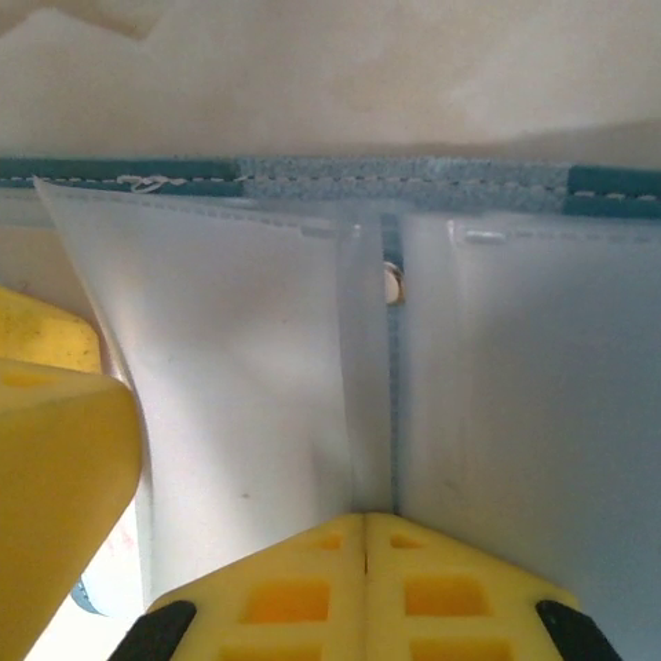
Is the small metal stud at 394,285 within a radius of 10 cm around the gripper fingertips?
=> yep
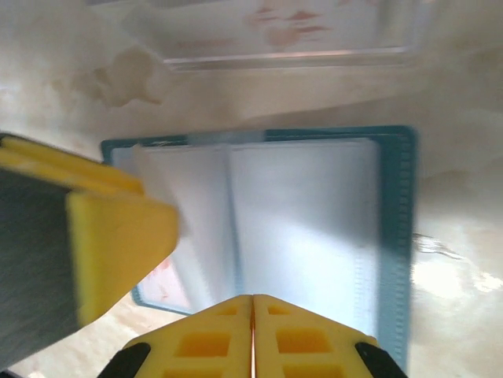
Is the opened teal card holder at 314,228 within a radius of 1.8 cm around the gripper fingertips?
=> nope
